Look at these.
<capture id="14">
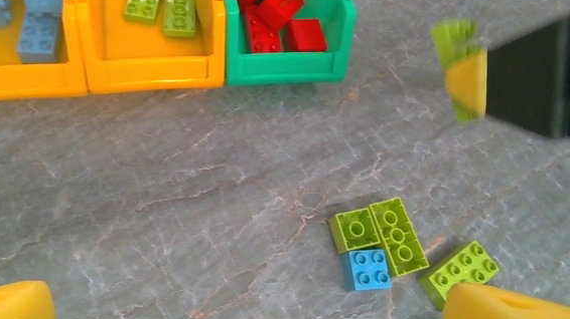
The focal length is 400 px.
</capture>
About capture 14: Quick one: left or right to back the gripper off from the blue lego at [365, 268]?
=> left
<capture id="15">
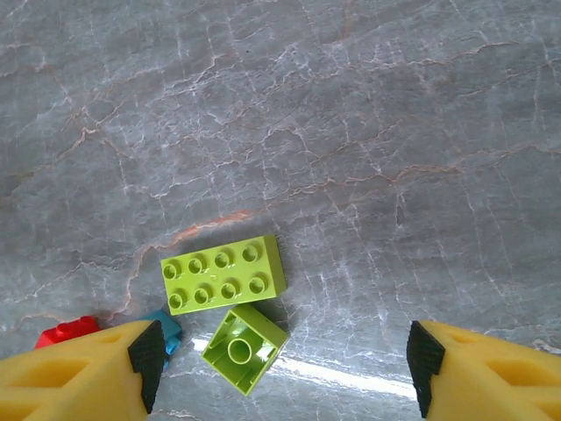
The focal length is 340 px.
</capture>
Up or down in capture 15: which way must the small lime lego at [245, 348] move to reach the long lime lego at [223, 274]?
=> up
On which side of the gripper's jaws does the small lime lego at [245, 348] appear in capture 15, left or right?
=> left
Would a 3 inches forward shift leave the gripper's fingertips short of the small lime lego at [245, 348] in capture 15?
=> no
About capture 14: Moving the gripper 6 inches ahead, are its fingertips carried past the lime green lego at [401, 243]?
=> no
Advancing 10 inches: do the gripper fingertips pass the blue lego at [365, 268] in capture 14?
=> yes
